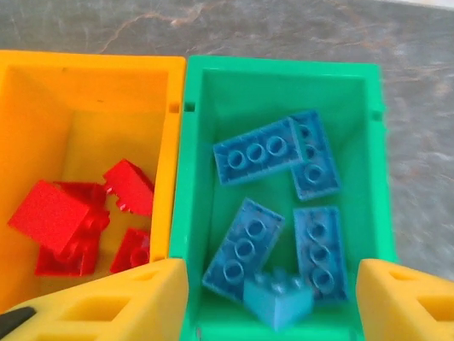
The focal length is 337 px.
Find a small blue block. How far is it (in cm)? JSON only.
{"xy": [276, 296], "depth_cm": 19.8}
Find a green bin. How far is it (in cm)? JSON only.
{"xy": [279, 66], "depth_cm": 20.8}
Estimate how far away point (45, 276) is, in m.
0.24
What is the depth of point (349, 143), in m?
0.23
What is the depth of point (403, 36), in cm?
30.6
